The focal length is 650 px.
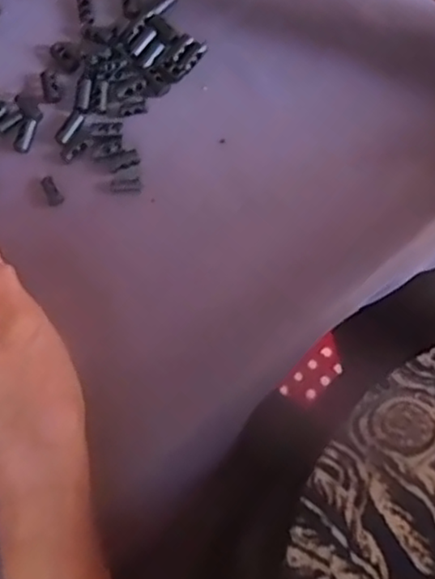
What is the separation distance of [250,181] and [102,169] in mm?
82

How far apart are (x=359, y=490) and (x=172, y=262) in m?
0.146

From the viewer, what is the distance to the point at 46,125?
34.7cm

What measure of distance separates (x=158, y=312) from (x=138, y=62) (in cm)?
14.1

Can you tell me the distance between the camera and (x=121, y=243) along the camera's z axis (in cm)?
34.2

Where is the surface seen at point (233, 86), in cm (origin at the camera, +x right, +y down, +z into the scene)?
(1.0, -11.5, 35.6)

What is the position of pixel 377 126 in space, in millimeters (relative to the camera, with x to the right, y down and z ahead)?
(89, -92, 361)

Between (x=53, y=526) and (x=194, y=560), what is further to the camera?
(x=194, y=560)

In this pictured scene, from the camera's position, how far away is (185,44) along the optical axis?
355mm

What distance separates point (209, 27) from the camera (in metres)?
0.357

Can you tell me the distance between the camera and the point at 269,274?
36.1cm

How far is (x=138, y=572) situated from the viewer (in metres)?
0.444

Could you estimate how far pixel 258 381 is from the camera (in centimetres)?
36.1

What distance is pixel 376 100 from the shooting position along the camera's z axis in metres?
0.363

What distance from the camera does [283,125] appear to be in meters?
0.358

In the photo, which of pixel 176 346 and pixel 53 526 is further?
pixel 176 346

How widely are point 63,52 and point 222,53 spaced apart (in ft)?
0.303

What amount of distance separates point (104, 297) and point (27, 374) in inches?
2.76

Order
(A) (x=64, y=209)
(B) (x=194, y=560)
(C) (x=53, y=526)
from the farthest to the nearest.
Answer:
(B) (x=194, y=560)
(A) (x=64, y=209)
(C) (x=53, y=526)

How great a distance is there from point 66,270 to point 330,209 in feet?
0.481

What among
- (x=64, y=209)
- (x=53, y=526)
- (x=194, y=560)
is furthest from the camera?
(x=194, y=560)

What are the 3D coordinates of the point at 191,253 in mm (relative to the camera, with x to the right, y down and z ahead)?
(-14, -21, 352)
